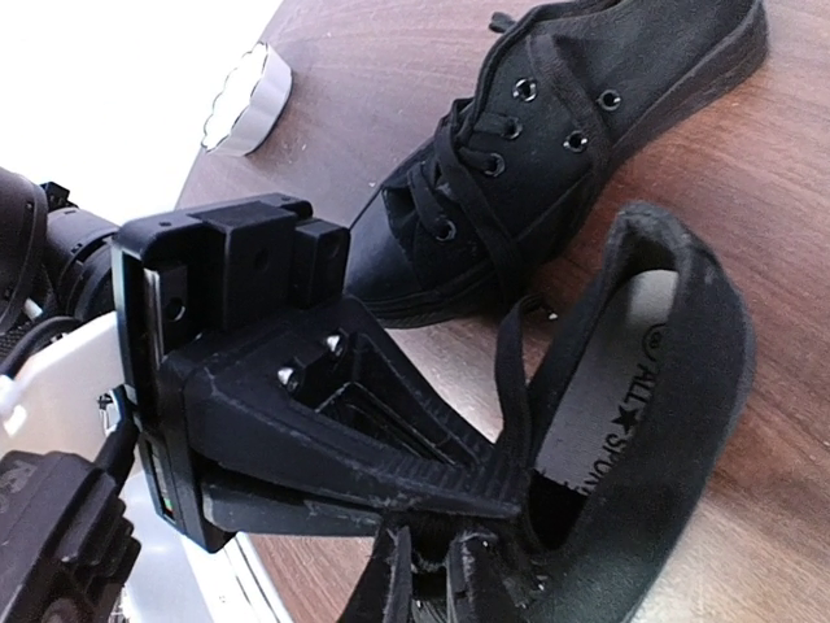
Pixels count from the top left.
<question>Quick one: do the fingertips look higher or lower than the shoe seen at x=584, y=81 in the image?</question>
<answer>lower</answer>
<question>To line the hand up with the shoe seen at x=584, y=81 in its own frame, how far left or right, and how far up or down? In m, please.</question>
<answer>0.054 m to the right, then 0.106 m up</answer>
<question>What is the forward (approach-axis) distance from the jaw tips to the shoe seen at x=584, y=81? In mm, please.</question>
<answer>88 mm</answer>
